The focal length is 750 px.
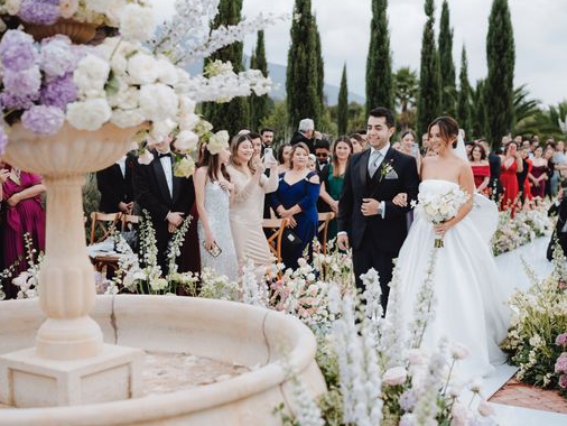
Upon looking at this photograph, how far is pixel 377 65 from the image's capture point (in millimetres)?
27765

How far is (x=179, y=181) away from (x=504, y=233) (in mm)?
8414

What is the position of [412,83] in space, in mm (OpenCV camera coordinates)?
(8455, -8454, 49091)

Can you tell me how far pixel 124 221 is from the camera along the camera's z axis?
7744 millimetres

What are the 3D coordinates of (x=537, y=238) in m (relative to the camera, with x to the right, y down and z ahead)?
(5.29, 0.53, 15.58)

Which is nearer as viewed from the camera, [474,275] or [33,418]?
[33,418]

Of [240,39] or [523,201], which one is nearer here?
[240,39]

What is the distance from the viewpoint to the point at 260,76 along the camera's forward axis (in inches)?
116

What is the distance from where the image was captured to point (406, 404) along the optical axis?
9.25 feet

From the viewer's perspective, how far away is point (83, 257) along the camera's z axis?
109 inches

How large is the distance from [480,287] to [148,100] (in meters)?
4.79

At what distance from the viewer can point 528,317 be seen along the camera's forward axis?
631cm

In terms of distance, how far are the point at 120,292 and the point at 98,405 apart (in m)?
3.82

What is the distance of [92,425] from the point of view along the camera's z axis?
84.0 inches

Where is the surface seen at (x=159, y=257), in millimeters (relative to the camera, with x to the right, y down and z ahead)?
(-1135, 406, 6928)

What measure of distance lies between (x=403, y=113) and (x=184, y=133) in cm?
4761

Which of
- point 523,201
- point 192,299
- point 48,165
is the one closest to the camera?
point 48,165

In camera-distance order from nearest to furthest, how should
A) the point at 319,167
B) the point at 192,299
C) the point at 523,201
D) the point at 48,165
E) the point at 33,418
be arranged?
the point at 33,418 → the point at 48,165 → the point at 192,299 → the point at 319,167 → the point at 523,201

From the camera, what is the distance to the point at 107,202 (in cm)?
851

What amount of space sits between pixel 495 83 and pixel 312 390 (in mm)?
30540

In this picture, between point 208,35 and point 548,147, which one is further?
point 548,147

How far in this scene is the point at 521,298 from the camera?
6.65 m

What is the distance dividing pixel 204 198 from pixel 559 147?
1553cm
